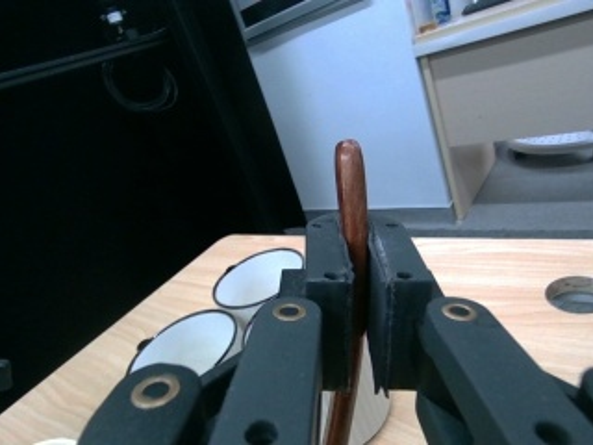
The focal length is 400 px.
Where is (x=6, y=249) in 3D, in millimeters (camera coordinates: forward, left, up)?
(1225, 853, -79)

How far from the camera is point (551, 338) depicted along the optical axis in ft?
0.982

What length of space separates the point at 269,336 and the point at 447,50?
1.455m

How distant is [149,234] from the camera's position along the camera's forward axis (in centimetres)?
158.7

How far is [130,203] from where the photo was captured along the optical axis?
152.3cm

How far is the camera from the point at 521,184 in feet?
5.392

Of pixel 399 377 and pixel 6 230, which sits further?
pixel 6 230

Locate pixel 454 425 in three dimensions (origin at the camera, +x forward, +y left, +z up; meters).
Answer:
(0.066, -0.027, -0.034)

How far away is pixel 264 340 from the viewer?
0.064 m

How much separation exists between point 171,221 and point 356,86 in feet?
2.999

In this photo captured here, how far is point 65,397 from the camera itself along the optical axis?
47.1cm

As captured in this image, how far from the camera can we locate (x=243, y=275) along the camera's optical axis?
0.389 meters

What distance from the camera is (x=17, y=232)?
124.6 cm

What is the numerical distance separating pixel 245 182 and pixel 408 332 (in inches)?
65.17

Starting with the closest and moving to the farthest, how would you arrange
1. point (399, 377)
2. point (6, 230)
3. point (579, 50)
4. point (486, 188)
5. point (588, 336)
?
point (399, 377), point (588, 336), point (579, 50), point (6, 230), point (486, 188)

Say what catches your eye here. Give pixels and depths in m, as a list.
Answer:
- spoon handle (351,186): 0.095 m

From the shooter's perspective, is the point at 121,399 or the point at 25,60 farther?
the point at 25,60

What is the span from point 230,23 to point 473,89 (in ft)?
2.982
